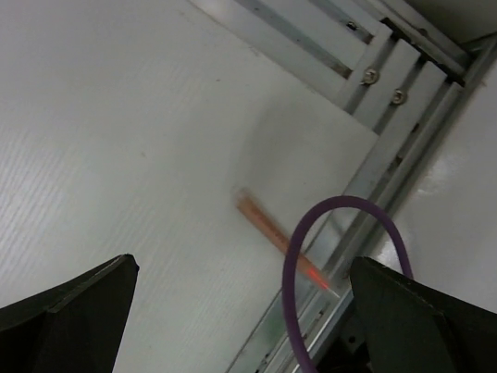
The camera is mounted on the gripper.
Q: From the jaws, how far left or right is the metal rail at (383, 169)? (in centimetres) Format: JSON Use signs: + is right.
A: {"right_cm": 11.5}
Q: Tool tip moves 6 cm along its heading. Still short of the metal rail at (383, 169) afterwards? Format: JSON
A: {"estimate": true}
Q: Relative to where the hand is now, is the red-orange pen at (272, 233) left or right? Format: JSON
A: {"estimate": "right"}
Q: Along the tool's pointing axis, how far past the tip is the red-orange pen at (272, 233)? (in centimetres) Format: JSON
A: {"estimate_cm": 8.6}
